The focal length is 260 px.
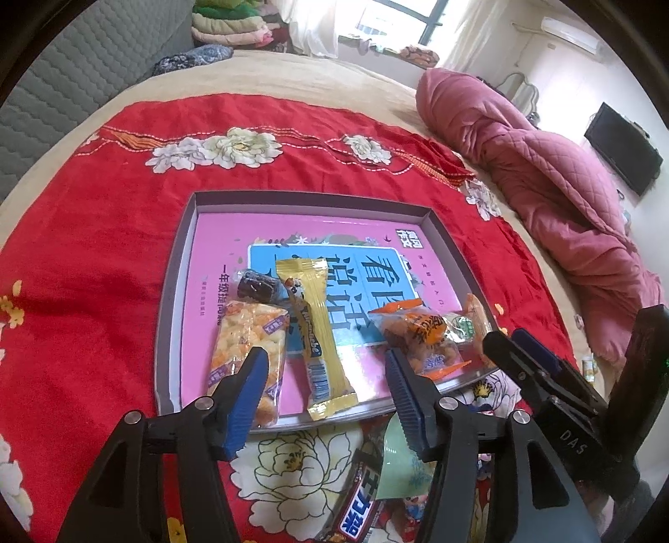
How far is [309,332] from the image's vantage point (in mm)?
178

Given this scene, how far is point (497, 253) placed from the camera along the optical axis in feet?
1.218

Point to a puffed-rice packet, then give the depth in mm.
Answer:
(246, 338), 162 mm

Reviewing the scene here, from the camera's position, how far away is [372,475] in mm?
147

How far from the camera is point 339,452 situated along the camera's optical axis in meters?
0.160

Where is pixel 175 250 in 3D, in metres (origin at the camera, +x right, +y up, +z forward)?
(-0.131, 0.030, 0.190)

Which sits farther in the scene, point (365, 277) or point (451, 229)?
point (451, 229)

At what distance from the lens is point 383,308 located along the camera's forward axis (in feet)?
0.696

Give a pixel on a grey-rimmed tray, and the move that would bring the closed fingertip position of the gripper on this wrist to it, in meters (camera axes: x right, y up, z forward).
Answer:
[167,293], offset (-0.123, 0.029, 0.039)

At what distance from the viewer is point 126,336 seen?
0.159 m

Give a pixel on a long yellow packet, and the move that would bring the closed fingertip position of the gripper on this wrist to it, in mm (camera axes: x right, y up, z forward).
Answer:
[322, 334], offset (-5, 2, 42)

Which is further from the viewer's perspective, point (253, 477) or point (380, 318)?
point (380, 318)

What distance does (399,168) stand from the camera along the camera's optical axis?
1.390 ft

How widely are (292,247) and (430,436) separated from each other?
0.223 meters

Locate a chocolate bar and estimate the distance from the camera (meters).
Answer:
(355,506), 0.129 meters

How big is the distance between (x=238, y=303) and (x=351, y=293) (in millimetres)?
109

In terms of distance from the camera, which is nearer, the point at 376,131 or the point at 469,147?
the point at 376,131

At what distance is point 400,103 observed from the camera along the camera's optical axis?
808mm

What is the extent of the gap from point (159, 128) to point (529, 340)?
60.8cm

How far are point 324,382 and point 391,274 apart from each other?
0.496 feet

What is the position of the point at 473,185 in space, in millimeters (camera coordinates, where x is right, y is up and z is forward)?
(303, 213, 453)

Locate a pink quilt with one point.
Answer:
(564,201)
